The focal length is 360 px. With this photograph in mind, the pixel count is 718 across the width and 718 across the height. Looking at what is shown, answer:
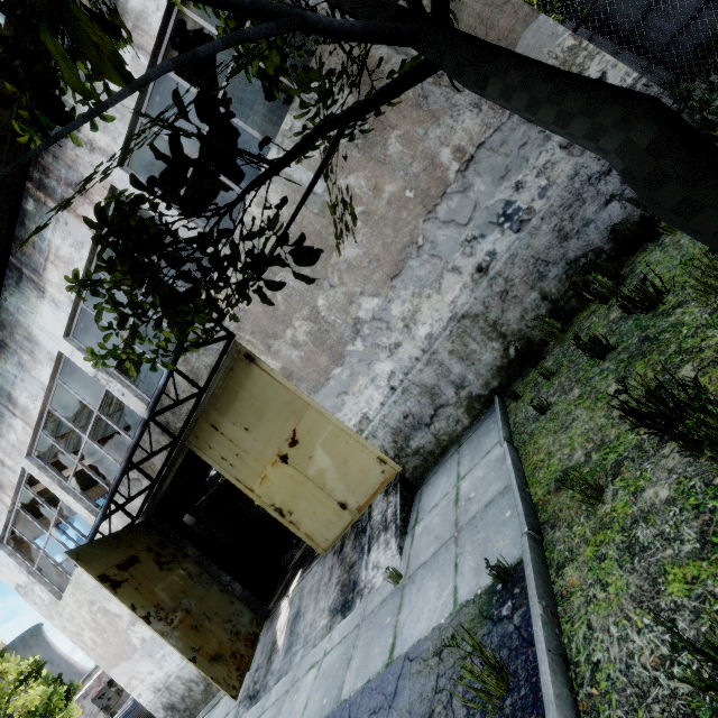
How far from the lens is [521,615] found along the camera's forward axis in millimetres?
2461

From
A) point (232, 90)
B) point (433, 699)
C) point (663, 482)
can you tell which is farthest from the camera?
point (232, 90)

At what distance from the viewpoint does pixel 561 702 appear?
173 centimetres

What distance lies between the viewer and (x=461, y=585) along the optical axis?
331 centimetres

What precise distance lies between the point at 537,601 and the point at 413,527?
3.32m

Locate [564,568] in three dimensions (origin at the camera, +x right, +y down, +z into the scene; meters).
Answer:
(1.38, 1.40, 2.40)

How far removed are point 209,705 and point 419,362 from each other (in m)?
11.0

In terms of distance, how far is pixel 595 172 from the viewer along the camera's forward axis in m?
4.77

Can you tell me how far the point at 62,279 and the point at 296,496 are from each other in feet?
22.4

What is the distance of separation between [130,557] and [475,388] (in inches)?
298

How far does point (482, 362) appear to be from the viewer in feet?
18.9

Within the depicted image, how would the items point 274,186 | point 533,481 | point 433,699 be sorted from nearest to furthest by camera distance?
point 433,699 < point 533,481 < point 274,186

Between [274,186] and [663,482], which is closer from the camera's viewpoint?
[663,482]

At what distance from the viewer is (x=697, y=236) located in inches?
83.5

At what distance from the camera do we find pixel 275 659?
6.83 m

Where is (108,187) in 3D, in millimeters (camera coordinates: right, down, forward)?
(-4791, -3269, 6859)

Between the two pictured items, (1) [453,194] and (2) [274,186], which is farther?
(2) [274,186]

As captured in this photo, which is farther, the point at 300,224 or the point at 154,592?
the point at 154,592

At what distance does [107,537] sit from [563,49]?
11.2 m

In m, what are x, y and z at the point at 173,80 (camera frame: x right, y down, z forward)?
(-3.51, -5.27, 6.78)

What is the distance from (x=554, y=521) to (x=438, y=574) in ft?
5.27

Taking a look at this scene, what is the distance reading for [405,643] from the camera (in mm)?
3490

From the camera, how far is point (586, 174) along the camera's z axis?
4.80 m
